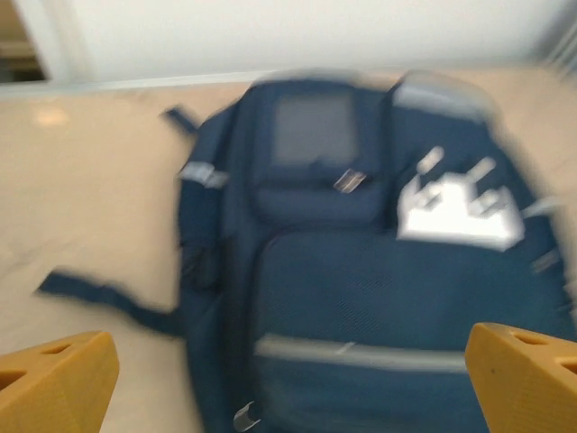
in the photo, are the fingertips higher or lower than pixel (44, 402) The fingertips are higher in the photo.
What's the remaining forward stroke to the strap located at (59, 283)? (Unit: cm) I'd say 16.9 cm.
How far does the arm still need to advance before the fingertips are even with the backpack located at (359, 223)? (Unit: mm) That'd be 187 mm.
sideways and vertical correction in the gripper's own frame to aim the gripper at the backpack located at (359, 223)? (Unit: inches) Move 2.2 in right and 2.3 in down.
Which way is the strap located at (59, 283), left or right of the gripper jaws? Should be left.
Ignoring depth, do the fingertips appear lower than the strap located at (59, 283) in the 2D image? Yes.
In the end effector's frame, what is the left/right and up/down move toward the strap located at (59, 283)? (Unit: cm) Go 19.6 cm left and 10.9 cm down.
